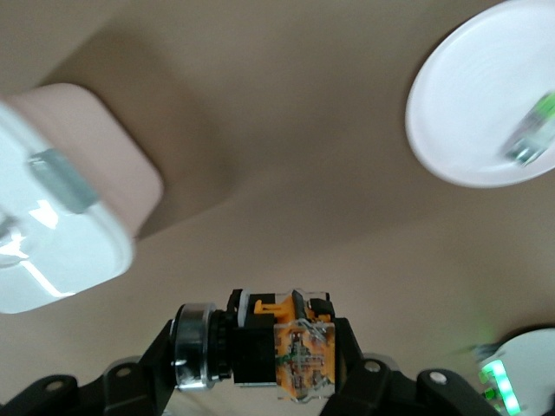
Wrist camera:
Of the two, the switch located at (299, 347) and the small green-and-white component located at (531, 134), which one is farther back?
The small green-and-white component
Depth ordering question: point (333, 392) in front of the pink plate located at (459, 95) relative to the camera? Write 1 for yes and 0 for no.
1
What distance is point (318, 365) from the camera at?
Approximately 12.8 cm
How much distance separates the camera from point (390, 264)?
Approximately 49.6 cm
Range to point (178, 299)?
Approximately 64.7 cm
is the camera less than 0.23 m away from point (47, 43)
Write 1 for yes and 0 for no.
0
